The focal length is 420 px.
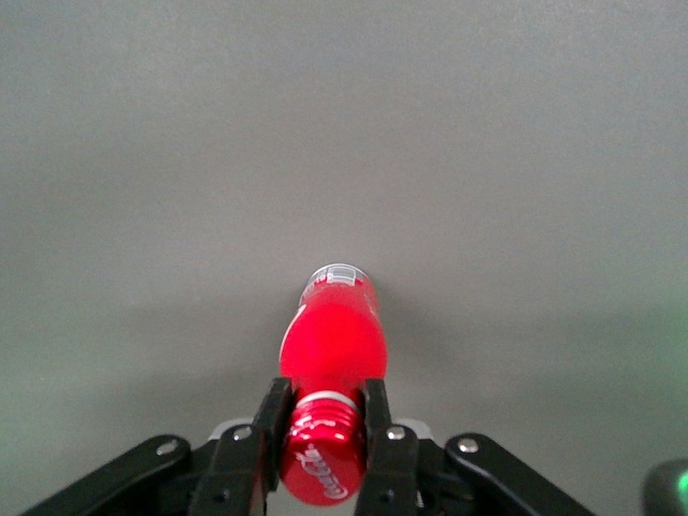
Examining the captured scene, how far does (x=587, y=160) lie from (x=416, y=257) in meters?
0.14

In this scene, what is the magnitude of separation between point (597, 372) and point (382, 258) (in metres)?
0.20

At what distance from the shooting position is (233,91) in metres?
0.28

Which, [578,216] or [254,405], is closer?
[578,216]

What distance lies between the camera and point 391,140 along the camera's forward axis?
290 mm

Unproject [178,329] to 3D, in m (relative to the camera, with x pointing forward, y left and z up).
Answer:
(0.316, 0.130, -0.054)

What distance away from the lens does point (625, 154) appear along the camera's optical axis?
293 mm

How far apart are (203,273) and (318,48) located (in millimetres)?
178

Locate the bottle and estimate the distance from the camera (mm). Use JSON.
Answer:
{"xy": [333, 339], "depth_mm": 174}

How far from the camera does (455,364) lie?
323 millimetres

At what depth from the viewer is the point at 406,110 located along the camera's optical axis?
28.6 centimetres

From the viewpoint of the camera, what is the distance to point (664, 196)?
299mm

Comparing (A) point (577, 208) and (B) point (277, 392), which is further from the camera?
(A) point (577, 208)

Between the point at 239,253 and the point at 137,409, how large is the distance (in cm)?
15.4

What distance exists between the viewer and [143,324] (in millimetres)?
315

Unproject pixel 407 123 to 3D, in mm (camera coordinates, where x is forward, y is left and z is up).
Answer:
(288, -41, 94)

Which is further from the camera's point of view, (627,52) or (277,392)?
(627,52)

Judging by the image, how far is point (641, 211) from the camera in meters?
0.30
